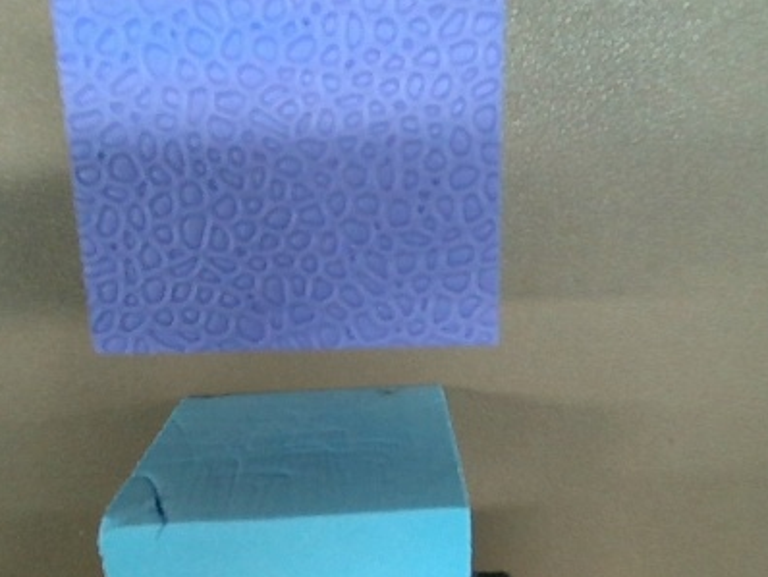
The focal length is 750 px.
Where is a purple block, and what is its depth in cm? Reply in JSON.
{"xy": [282, 68], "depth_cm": 14.9}
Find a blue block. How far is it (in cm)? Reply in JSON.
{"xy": [286, 545], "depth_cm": 12.0}
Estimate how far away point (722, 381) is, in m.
0.173
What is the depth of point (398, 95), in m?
0.151
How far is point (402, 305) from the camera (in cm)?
16.5
